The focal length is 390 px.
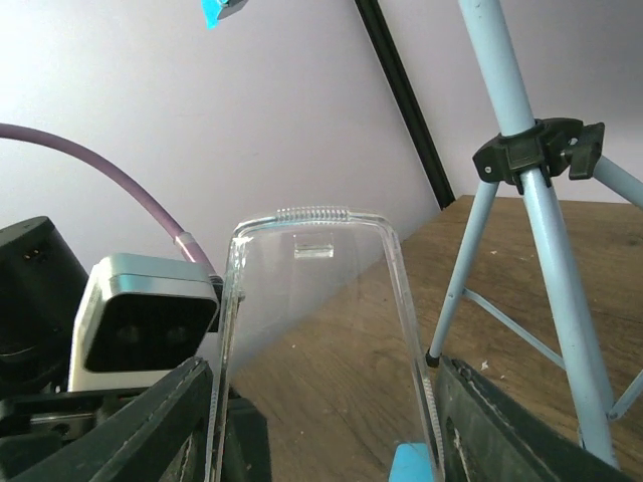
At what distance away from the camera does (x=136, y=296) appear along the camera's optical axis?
0.445ft

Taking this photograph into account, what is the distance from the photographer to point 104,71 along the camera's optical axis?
595 millimetres

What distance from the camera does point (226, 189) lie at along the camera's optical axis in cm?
71.2

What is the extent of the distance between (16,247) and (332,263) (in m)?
0.172

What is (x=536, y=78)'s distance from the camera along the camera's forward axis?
1.937 feet

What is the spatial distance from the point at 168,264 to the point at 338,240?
7.9cm

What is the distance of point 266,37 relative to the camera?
0.703m

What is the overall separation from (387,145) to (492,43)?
641 mm

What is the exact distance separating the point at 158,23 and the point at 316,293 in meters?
0.671

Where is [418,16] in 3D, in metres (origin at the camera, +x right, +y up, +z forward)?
(0.178, 0.405, 0.701)

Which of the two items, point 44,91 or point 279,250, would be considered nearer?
point 279,250

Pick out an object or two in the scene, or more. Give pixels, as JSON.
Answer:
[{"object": "clear cover", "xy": [316, 342]}]

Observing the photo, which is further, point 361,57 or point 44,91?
point 361,57

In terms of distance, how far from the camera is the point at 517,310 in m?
0.502

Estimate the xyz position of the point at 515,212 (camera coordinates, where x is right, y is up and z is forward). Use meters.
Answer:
(0.355, 0.052, 0.705)

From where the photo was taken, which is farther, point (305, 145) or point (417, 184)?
point (417, 184)

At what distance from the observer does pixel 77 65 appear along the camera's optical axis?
0.578m

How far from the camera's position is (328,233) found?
0.354ft
